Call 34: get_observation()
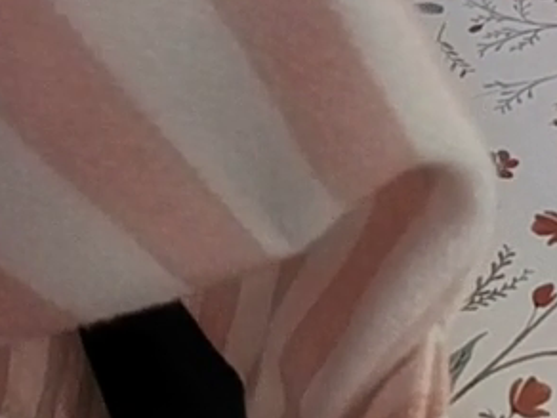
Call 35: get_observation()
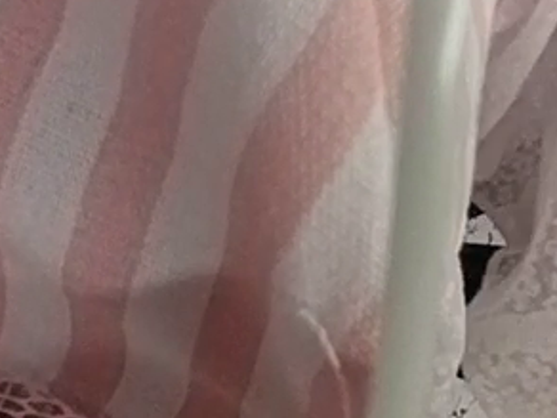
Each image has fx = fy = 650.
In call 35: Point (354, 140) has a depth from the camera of 8.1 centimetres.
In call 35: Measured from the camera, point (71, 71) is 8.8 centimetres away.
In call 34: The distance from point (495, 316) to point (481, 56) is 15.1 centimetres.
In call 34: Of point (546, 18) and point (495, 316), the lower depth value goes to point (495, 316).
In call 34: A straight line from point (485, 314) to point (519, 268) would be 2.4 centimetres long.
